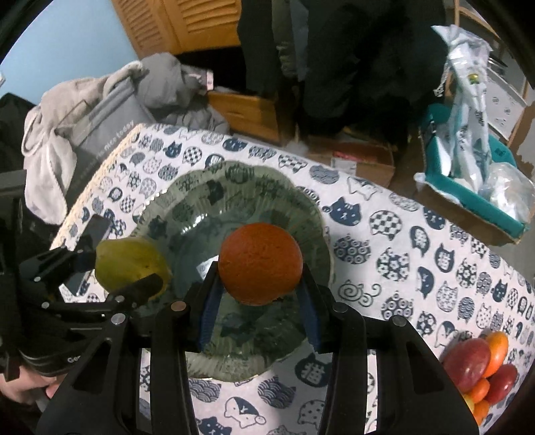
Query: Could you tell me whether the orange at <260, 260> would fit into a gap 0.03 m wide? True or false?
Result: False
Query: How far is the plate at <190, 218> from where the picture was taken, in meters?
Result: 0.283 m
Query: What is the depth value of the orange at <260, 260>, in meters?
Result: 0.093 m
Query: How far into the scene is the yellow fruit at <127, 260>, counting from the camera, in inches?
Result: 5.6 in
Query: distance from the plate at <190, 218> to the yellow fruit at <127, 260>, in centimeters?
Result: 14.5 cm
